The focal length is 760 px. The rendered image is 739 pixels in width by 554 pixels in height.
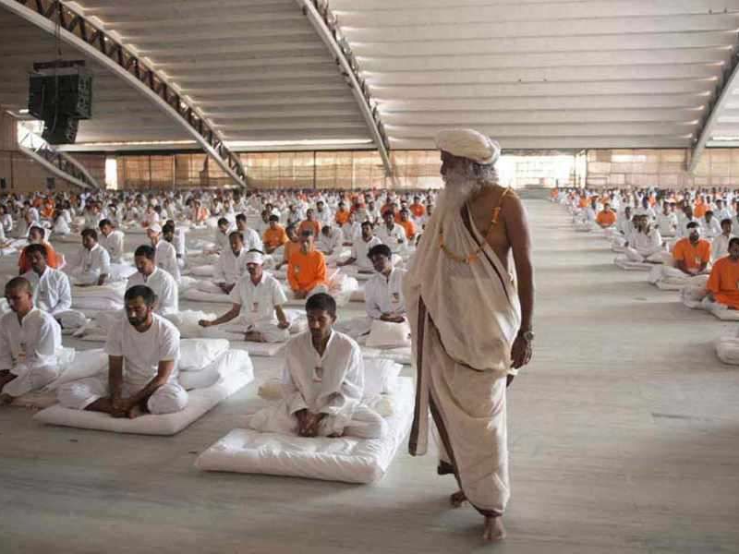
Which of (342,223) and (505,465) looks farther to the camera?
(342,223)

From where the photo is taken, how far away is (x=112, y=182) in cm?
4137

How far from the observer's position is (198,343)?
5680 millimetres

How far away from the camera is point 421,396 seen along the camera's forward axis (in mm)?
3324

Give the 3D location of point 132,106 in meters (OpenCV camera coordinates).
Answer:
(-10.12, -7.28, 32.44)

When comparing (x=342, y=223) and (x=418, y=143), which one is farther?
(x=418, y=143)

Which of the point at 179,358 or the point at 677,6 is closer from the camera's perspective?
the point at 179,358

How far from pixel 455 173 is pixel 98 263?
760cm

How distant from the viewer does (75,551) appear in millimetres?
3148

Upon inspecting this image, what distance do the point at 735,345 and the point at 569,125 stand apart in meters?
26.7

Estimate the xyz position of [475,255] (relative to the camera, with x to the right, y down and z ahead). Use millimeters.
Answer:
(433, -89, 3111)

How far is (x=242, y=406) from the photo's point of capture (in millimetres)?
5106

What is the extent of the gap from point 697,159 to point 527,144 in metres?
7.19

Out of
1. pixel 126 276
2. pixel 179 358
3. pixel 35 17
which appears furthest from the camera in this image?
pixel 35 17

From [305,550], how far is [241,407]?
205cm

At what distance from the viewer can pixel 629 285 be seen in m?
10.8

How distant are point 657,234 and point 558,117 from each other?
19.0 m

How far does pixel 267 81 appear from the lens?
2941cm

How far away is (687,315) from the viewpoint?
27.7ft

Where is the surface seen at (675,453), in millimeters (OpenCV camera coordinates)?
(1679, 970, 4164)

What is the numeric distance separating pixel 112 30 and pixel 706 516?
1081 inches

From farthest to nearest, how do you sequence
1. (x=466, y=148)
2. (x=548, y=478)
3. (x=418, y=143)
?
(x=418, y=143)
(x=548, y=478)
(x=466, y=148)

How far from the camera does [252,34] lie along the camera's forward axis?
25.6 metres
